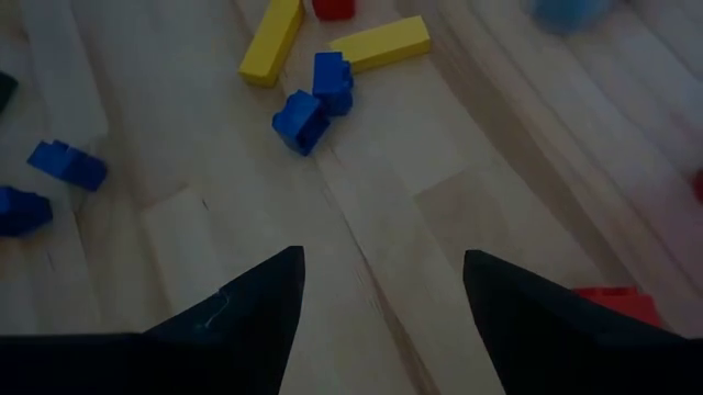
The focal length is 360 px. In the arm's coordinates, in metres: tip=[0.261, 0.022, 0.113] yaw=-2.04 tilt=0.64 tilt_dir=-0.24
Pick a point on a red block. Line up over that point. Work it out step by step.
Red block: at (633, 303)
Going straight down, the gripper lands at: (403, 277)
Gap right in the picture ≈ 0.119 m
Gap up in the picture ≈ -0.015 m
Picture right, in the arm's axes = (cos(yaw), sin(yaw)) = (cos(-2.04), sin(-2.04)) = (-0.452, -0.892)
Picture up, in the arm's axes = (-sin(yaw), cos(yaw)) = (0.892, -0.452)
Move = gap right · picture right + gap up · picture up = 0.119 · (-0.452, -0.892) + (-0.015) · (0.892, -0.452) = (-0.067, -0.099) m
New position = tip + move = (0.261, 0.022) + (-0.067, -0.099) = (0.194, -0.077) m
Distance to move = √((-0.067)² + (-0.099)²) = 0.120 m
Lined up before moving (within 0.02 m)? 0.120 ≥ 0.02, so no
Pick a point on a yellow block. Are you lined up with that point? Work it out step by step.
Yellow block: at (381, 45)
Going straight down, the gripper lands at: (403, 277)
Gap right in the picture ≈ -0.010 m
Gap up in the picture ≈ 0.165 m
Picture right, in the arm's axes = (cos(yaw), sin(yaw)) = (cos(-2.04), sin(-2.04)) = (-0.452, -0.892)
Picture up, in the arm's axes = (-sin(yaw), cos(yaw)) = (0.892, -0.452)
Move = gap right · picture right + gap up · picture up = -0.010 · (-0.452, -0.892) + 0.165 · (0.892, -0.452) = (0.152, -0.066) m
New position = tip + move = (0.261, 0.022) + (0.152, -0.066) = (0.413, -0.044) m
Distance to move = √(0.152² + (-0.066)²) = 0.166 m
Lined up (within 0.02 m)? 0.166 ≥ 0.02, so no
